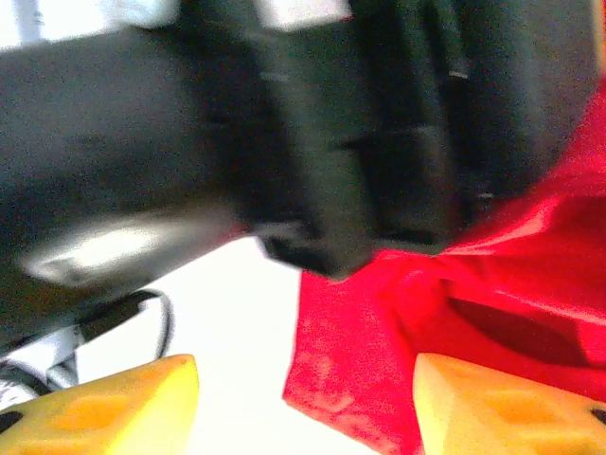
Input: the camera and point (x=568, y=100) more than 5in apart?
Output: no
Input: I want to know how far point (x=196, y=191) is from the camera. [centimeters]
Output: The depth is 6.7cm.
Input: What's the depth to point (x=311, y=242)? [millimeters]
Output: I'd say 65mm.
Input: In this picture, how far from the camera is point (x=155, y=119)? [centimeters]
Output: It's about 6.2cm away.
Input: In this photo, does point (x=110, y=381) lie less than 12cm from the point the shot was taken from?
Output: yes
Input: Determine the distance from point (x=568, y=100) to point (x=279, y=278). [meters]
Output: Estimated: 0.178m.
